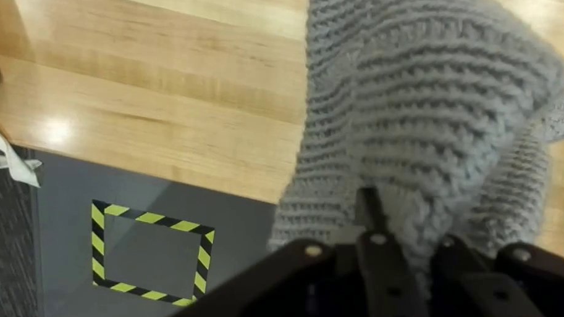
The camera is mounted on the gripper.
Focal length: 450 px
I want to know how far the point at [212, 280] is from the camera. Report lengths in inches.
I'd say 69.7 inches.
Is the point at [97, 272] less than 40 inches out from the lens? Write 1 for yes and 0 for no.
0
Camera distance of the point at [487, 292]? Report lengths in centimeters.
The camera is 9.4 centimeters from the point at [487, 292].
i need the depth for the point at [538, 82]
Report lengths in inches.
About 5.0 inches.
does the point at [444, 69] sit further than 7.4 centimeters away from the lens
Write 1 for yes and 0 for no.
1
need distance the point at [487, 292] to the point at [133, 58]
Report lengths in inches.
Around 15.8 inches.
